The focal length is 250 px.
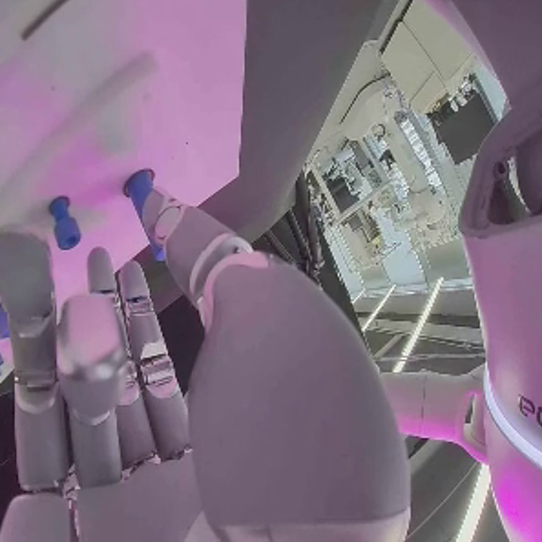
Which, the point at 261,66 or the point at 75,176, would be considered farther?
the point at 261,66

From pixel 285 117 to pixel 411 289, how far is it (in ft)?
14.519

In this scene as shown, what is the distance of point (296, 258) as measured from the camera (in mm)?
754

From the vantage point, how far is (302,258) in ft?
2.495

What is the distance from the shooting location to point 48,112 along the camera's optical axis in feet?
0.198

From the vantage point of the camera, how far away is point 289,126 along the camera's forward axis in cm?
24.3

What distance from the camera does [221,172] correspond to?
22.1cm

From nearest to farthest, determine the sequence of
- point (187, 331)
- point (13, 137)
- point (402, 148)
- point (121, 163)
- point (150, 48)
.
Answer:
point (13, 137) < point (150, 48) < point (121, 163) < point (187, 331) < point (402, 148)

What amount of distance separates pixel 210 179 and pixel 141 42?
144 mm

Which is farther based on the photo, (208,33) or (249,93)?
(249,93)

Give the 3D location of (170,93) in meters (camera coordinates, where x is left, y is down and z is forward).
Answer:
(0.045, -0.073, 0.107)

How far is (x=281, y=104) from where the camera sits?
198 mm

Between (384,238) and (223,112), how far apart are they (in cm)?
397.5

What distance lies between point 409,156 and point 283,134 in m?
2.989

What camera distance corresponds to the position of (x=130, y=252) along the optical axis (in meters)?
0.212

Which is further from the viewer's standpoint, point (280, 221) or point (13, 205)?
point (280, 221)

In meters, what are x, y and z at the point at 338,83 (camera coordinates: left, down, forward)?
(-0.076, -0.153, 0.234)

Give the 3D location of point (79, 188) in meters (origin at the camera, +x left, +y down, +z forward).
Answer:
(0.096, -0.038, 0.100)

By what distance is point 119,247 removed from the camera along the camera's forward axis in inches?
7.26

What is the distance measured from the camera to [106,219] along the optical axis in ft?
0.459

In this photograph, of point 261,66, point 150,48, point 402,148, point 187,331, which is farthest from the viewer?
point 402,148

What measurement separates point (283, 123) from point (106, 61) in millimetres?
183

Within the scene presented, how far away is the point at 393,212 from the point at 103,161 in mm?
3648
